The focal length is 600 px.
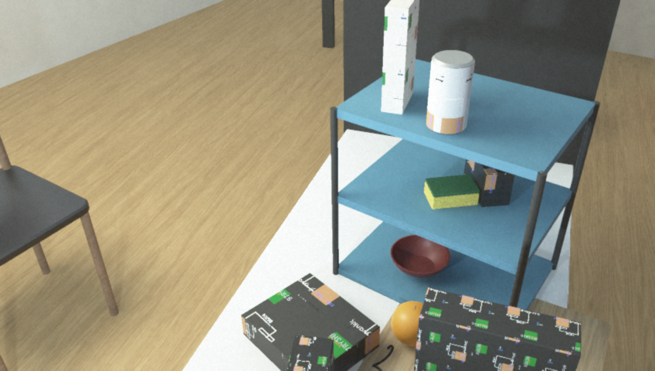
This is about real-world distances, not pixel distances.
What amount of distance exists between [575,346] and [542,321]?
0.05 metres

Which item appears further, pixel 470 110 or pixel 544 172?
pixel 470 110

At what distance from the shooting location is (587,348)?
1095 millimetres

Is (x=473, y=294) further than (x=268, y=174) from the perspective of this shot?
No

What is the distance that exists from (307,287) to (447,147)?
1.336ft

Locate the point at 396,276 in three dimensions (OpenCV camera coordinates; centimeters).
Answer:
(14.4, 18.8, 123.9)

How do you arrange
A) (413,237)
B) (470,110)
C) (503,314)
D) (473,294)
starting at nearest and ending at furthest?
(503,314), (470,110), (473,294), (413,237)

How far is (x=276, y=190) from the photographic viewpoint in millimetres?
2631

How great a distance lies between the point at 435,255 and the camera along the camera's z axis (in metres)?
1.27

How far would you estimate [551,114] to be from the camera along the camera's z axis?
1.02m

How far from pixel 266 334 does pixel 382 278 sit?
0.945ft

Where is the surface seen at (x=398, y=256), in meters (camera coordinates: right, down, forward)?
(0.152, 0.150, 1.269)

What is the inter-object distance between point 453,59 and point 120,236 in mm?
1832

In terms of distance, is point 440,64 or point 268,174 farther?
point 268,174

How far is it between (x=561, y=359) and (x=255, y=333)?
0.56 m

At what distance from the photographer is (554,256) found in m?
1.25

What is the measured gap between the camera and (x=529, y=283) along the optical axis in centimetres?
121.6

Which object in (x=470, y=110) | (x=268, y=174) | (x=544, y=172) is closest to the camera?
(x=544, y=172)

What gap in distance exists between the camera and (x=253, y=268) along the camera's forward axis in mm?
1292

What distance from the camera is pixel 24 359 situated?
74.10 inches

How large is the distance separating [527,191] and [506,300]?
0.717ft

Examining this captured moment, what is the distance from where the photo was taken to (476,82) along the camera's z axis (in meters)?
1.14

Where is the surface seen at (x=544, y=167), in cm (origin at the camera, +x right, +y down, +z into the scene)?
(32.3, -2.7, 88.6)
